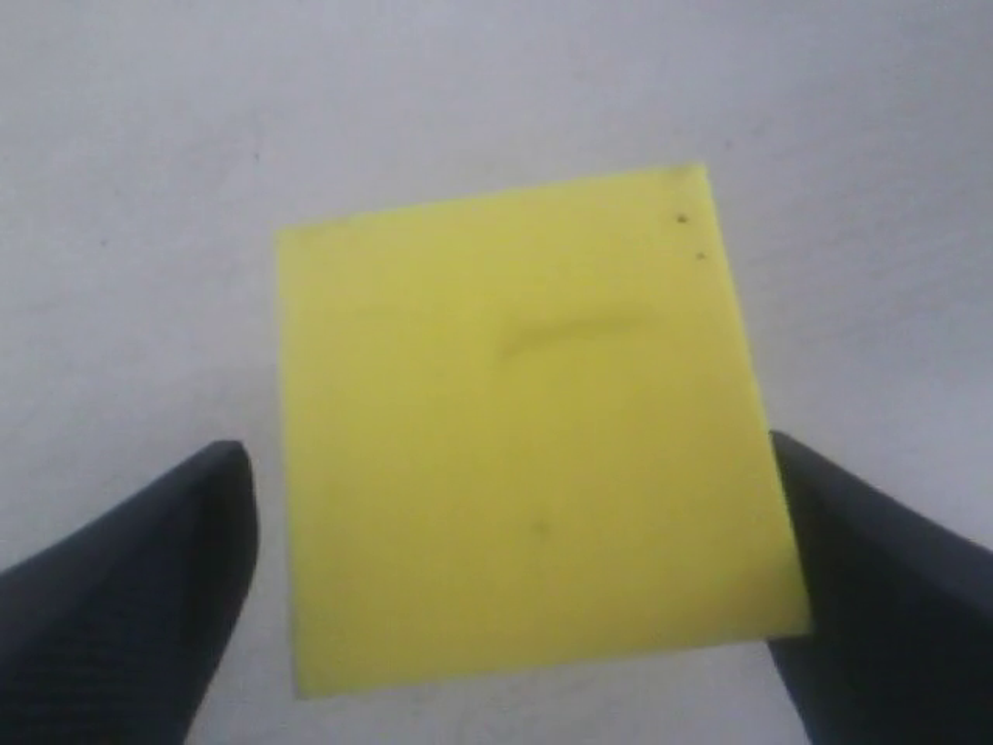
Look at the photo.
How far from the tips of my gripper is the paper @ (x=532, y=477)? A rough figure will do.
1 in
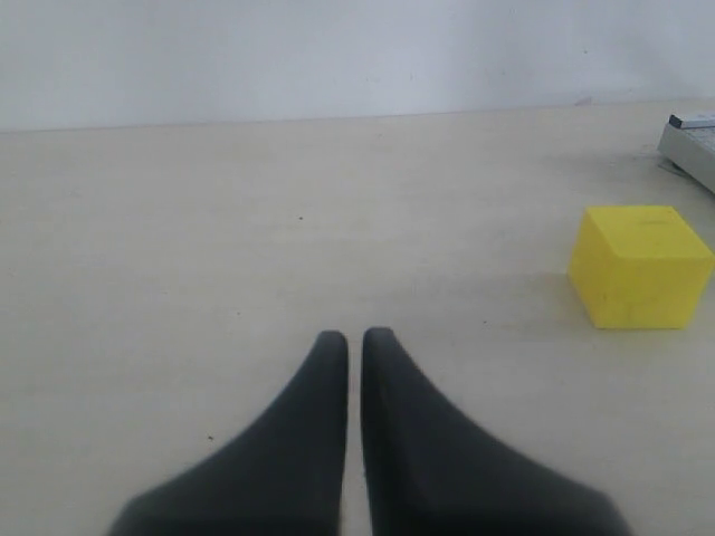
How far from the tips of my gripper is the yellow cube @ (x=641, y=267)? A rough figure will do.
11 in
